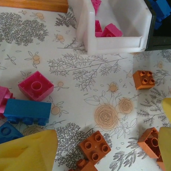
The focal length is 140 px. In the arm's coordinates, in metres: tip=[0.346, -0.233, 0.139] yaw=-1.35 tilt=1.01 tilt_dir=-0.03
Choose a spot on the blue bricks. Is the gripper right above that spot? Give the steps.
Blue bricks: at (159, 7)
Spot straight below the gripper: (76, 149)
Offset right in the image: about 0.149 m
Offset up in the image: about 0.289 m
Image right, in the arm's axes = (cos(yaw), sin(yaw)) = (cos(-1.35), sin(-1.35)) = (0.219, -0.976)
Image up, in the arm's axes = (-sin(yaw), cos(yaw)) = (0.976, 0.219)
Move = offset right * image right + offset up * image up = 0.149 * (0.219, -0.976) + 0.289 * (0.976, 0.219) = (0.315, -0.082) m
Goal = tip + move = (0.346, -0.233) + (0.315, -0.082) = (0.661, -0.315) m
Length of the move = sqrt(0.315^2 + (-0.082)^2) = 0.325 m
Lined up (within 0.02 m)? 0.325 >= 0.02, so no
